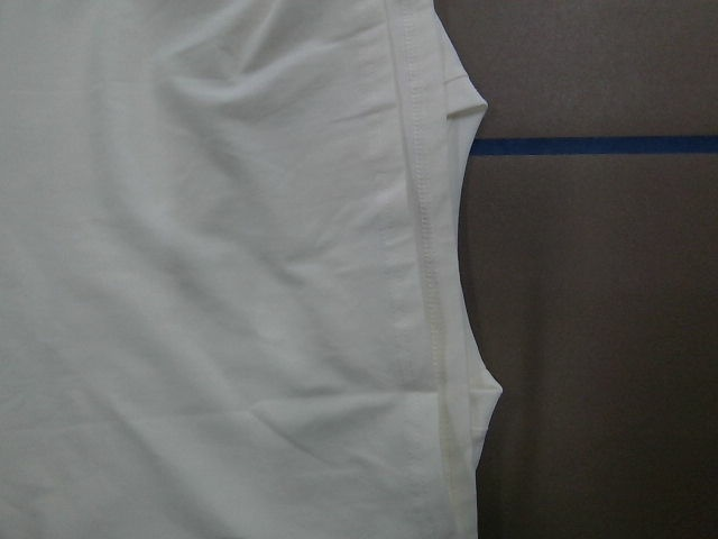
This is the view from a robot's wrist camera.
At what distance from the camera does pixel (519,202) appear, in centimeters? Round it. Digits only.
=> 30
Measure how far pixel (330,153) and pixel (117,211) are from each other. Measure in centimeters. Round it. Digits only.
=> 14
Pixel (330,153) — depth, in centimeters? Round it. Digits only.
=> 31
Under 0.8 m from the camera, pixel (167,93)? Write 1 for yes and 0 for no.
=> 1
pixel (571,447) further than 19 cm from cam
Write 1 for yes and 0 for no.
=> 1
